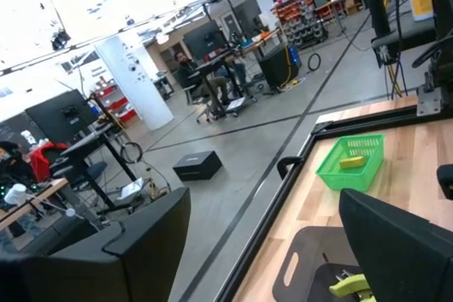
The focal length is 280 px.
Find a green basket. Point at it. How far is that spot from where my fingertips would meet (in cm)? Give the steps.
Where the fingertips would meet: at (265, 200), depth: about 11.0 cm
Green basket: at (361, 145), depth: about 66.6 cm
Forward = object depth - fingertip depth = 66.6 - 11.0 = 55.6 cm
Right of the fingertips: about 28.4 cm
Down from the fingertips: about -3.5 cm
Straight-line distance = sqrt(forward^2 + right^2 + down^2) = sqrt(55.6^2 + 28.4^2 + (-3.5)^2) = 62.5 cm
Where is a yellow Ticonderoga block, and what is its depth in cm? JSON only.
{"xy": [352, 162], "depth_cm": 61.5}
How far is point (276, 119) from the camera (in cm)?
336.0
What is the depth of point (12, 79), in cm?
398.4
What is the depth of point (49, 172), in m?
2.623
